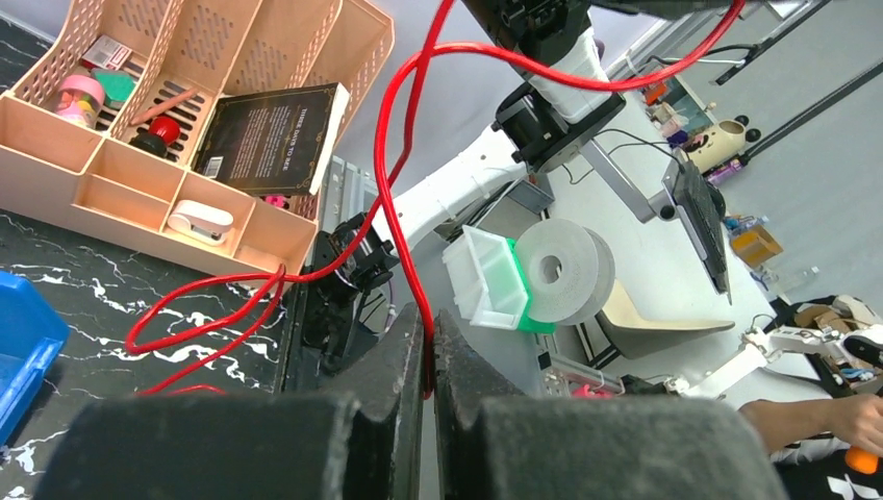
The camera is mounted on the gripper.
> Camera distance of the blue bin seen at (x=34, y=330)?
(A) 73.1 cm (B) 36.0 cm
B
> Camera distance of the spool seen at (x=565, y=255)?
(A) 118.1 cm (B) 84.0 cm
B
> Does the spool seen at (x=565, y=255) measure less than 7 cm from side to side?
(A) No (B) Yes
A
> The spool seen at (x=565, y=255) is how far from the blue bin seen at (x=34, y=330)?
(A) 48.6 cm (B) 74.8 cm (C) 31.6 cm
B
